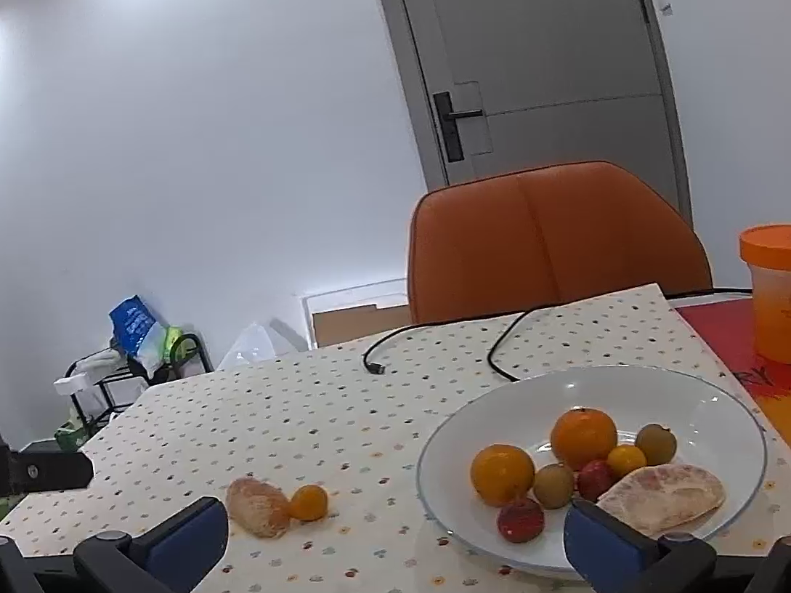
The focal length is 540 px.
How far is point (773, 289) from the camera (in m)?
0.371
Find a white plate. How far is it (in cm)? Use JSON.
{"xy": [718, 437], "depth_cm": 29.1}
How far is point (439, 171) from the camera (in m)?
1.700
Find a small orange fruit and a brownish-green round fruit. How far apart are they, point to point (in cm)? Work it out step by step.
Small orange fruit: pixel (500, 469), depth ≈ 30.8 cm
Brownish-green round fruit: pixel (553, 485), depth ≈ 29.6 cm
Gap in the image plane ≈ 3.0 cm
Depth gap = 30.8 − 29.6 = 1.2 cm
Straight-line distance = √(gap in the image plane² + depth gap²) = √(3.0² + 1.2²) = 3.2 cm
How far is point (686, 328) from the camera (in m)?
0.480
